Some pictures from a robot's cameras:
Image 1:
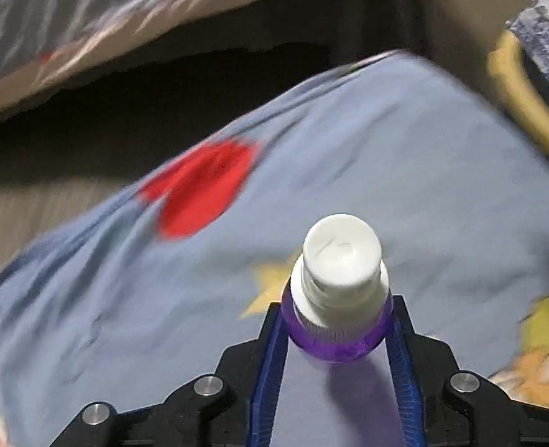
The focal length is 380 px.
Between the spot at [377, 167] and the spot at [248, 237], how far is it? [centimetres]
around 10 cm
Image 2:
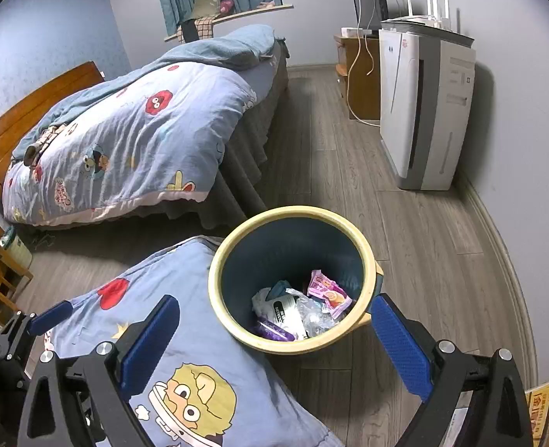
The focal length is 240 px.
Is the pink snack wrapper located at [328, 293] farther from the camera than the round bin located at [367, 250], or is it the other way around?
the pink snack wrapper
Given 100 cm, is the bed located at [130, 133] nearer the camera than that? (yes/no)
yes
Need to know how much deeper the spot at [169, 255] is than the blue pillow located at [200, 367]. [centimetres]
around 16 cm
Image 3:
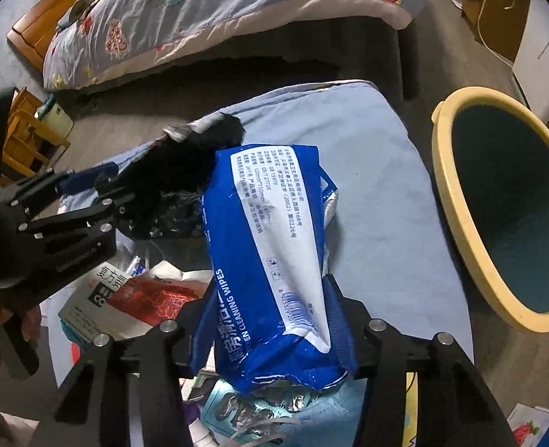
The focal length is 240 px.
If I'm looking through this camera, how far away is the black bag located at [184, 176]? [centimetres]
around 16 cm
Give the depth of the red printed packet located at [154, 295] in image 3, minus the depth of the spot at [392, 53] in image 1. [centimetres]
-18 cm
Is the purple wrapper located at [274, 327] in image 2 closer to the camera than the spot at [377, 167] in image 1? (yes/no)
no
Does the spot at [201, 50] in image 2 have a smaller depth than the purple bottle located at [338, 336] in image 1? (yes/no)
no
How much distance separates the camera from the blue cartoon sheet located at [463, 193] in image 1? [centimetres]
around 23 cm
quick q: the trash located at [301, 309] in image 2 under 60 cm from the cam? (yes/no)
yes
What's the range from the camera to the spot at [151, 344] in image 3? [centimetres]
around 6 cm
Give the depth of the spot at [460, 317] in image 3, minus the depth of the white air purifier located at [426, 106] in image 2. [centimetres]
-43 cm
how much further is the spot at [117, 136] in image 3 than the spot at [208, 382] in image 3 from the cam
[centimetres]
around 57 cm
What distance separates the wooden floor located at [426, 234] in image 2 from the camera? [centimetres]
around 65 cm
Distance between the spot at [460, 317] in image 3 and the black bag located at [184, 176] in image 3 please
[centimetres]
around 23 cm
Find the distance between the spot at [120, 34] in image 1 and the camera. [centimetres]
around 44 cm
